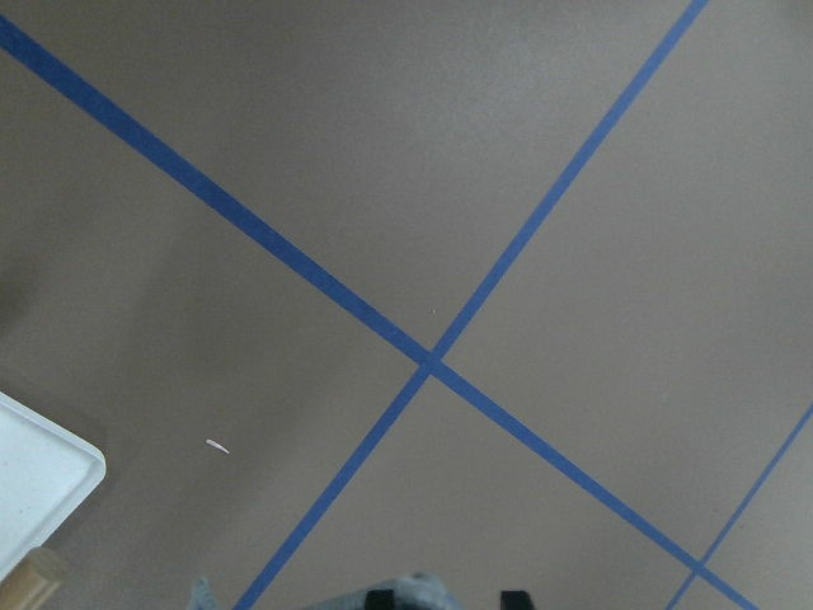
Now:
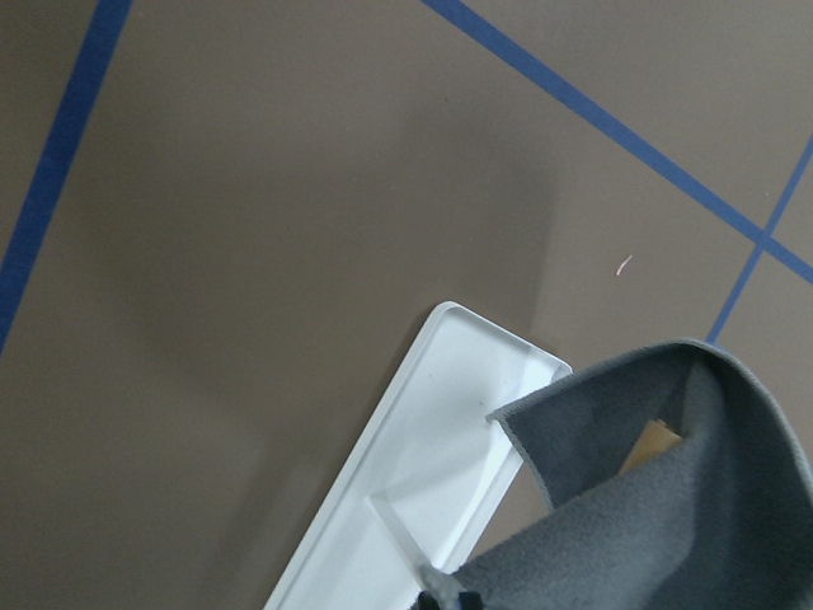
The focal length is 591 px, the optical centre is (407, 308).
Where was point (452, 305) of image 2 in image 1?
out of view
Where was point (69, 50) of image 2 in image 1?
out of view
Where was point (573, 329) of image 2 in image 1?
[130, 417]
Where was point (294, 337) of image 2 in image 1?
out of view
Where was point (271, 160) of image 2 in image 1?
out of view
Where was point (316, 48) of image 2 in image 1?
out of view
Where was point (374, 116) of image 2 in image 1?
out of view
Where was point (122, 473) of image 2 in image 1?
out of view
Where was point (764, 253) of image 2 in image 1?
[430, 378]
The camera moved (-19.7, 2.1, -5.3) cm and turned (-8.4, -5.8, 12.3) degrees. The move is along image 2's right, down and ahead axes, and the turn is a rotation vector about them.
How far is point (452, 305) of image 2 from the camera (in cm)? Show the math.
Match in image 1: out of view, so can't triangulate
Depth by eye ≈ 31.4 cm
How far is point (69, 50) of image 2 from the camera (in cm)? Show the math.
Match in image 1: out of view, so can't triangulate
Depth by eye ≈ 21.3 cm
